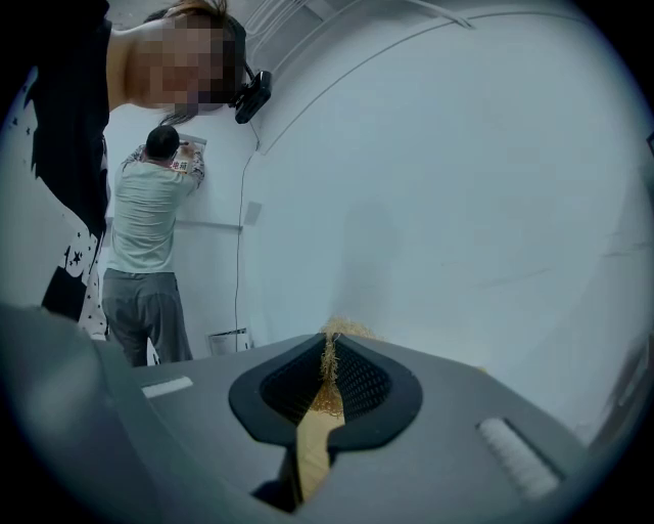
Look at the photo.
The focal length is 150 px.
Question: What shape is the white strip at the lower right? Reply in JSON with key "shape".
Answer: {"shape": "rectangle"}

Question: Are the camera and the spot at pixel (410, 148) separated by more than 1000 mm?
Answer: No.

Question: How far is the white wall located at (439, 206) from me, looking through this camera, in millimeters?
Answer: The camera is 368 mm from the white wall located at (439, 206).

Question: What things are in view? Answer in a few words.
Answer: two people, walls, cable, gripper, gold-coloured frayed strip

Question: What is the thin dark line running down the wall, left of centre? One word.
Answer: cable

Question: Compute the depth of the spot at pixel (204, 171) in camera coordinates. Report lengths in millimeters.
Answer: Looks like 876 mm.

